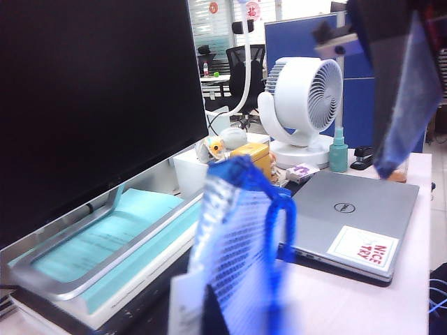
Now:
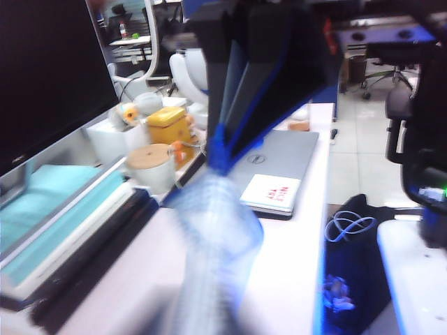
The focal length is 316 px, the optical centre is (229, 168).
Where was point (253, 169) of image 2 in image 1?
[341, 219]
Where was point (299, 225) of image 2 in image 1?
[401, 296]
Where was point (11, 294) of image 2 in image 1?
[85, 321]
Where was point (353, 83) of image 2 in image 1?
[441, 133]
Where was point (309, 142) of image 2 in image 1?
[407, 196]
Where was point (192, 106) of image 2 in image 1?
[273, 144]
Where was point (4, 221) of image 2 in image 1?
[89, 242]
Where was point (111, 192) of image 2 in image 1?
[190, 224]
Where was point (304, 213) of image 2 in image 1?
[406, 280]
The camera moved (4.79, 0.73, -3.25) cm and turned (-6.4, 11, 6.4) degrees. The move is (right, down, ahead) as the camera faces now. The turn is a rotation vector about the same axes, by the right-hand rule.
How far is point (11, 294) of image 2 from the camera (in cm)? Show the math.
In image 1: (85, 321)
Lens distortion: small
Corrected for the turn = (85, 321) rotated by (6.4, -11, -6.4) degrees = (32, 312)
Shift in x = 32 - 11 = 21 px
Pixels from centre = 32 - 229 = -197 px
Depth = (focal length * move right - pixels from centre * move ahead) / shift = (316 * 4.79 - (-197) * (-3.25)) / 21 = (1513.64 - 640.25) / 21 = 873.39 / 21 = 41.6 cm
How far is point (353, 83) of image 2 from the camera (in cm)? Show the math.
In image 1: (441, 133)
Lens distortion: small
Corrected for the turn = (441, 133) rotated by (6.4, -11, -6.4) degrees = (359, 83)
Shift in x = 359 - 353 = 6 px, too small to triangulate
Depth by eye ≈ 348.9 cm
